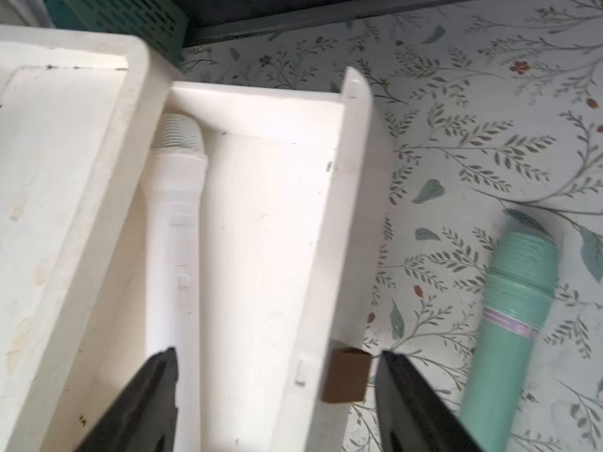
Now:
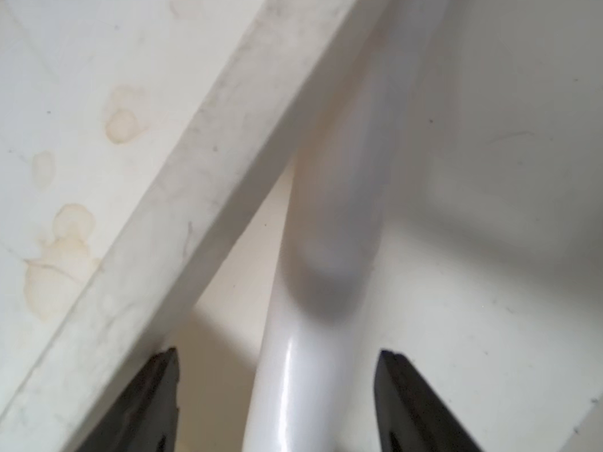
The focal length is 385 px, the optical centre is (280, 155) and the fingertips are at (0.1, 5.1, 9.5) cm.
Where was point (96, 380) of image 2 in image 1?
[29, 379]
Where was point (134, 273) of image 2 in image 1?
[39, 330]
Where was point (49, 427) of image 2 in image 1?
[13, 410]
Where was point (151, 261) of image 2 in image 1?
[45, 321]
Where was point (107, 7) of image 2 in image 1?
[34, 232]
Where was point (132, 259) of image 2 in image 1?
[40, 325]
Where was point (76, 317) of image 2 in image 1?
[20, 360]
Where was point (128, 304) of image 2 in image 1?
[37, 344]
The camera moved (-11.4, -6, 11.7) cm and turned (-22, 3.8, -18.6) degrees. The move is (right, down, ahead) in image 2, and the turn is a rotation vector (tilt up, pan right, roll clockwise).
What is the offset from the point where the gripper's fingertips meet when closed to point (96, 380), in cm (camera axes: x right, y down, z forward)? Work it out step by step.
Match in image 1: (29, 379)
Lens distortion: small
Corrected for the turn = (29, 379) rotated by (22, -3.8, 18.6) degrees = (-15, 132)
Disparity in y = 132 − 380 = -248 px
Pixels from centre = 132 − 155 = -23 px
Depth = (focal length × move down − pixels from centre × move ahead) / disparity = (385 × (-6) − (-23) × 11.7) / (-248) = (-2310 − (-269.1)) / (-248) = -2040.9 / (-248) = 8.2 cm
Right of the camera ≈ -3.9 cm
Down from the camera ≈ 4.5 cm
From the fingertips = (right, down, depth) − fingertips = (-3.9, 4.5, 8.2) − (0.1, 5.1, 9.5) = (-4.0, -0.6, -1.3) cm
Between the fingers? maybe
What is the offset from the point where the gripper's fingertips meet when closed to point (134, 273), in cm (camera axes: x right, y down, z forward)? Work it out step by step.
Match in image 1: (39, 330)
Lens distortion: small, but non-square pixels can throw off triangulation
Depth ≈ 8.0 cm
Right of the camera ≈ -3.0 cm
Down from the camera ≈ 2.3 cm
From the fingertips = (right, down, depth) − fingertips = (-3.0, 2.3, 8.0) − (0.1, 5.1, 9.5) = (-3.1, -2.8, -1.5) cm
Between the fingers? no
